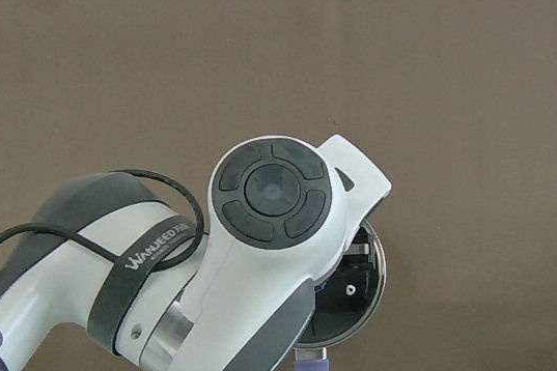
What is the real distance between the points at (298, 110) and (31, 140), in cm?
33.6
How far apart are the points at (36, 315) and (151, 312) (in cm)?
6.9
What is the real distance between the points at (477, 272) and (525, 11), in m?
0.35
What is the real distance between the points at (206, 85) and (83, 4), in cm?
19.5
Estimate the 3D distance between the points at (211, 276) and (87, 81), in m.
0.59
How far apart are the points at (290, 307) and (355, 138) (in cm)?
48.8
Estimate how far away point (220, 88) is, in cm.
90.8
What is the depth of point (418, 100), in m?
0.91
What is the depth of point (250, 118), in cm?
90.3
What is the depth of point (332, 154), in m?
0.57
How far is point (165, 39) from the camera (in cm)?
92.2
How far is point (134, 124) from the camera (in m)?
0.90
